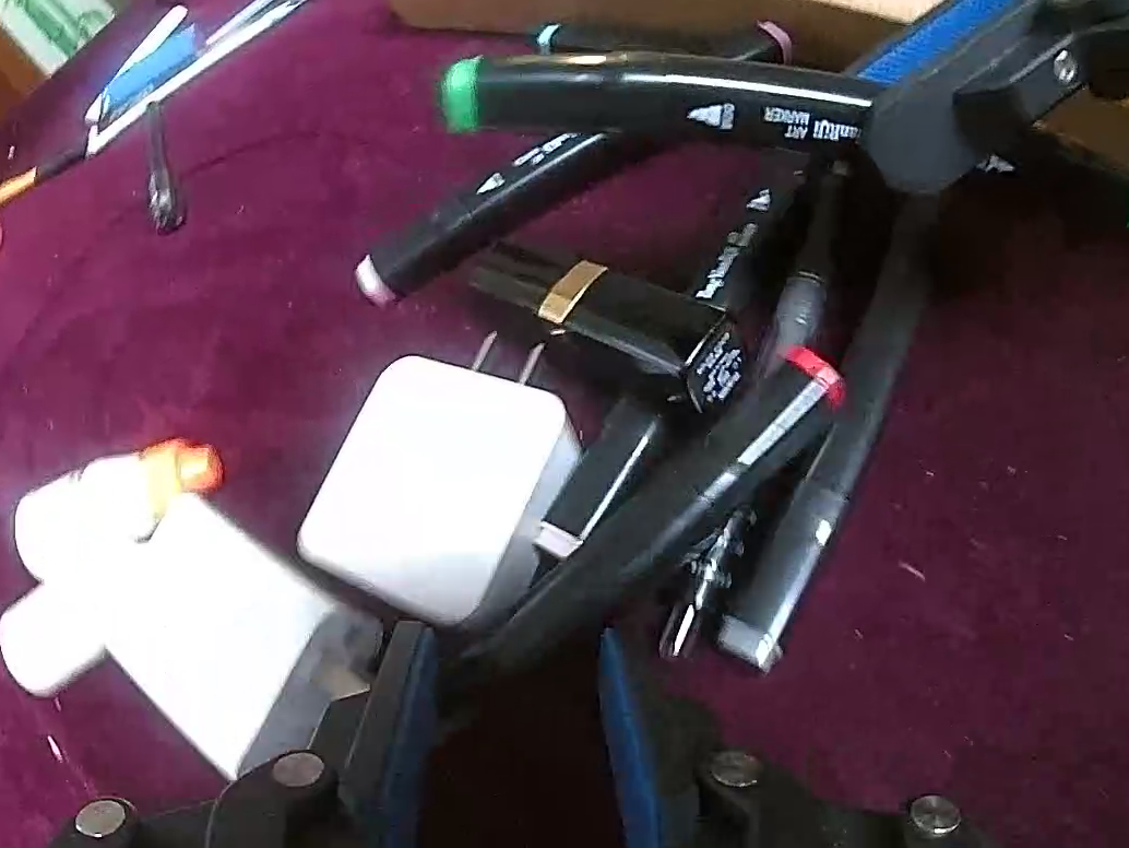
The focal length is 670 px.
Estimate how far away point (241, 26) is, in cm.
30.4
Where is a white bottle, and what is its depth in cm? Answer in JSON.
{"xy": [115, 501], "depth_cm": 16.4}
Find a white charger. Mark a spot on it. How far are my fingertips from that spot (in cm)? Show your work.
Where the fingertips would meet: at (513, 641), depth: about 13.1 cm
White charger: at (442, 481), depth: about 13.5 cm
Forward = object depth - fingertip depth = 13.5 - 13.1 = 0.4 cm
Right of the fingertips: about -1.4 cm
Down from the fingertips: about -3.2 cm
Total distance = sqrt(forward^2 + right^2 + down^2) = sqrt(0.4^2 + (-1.4)^2 + (-3.2)^2) = 3.5 cm
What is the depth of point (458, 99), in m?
0.104
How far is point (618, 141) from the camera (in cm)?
17.5
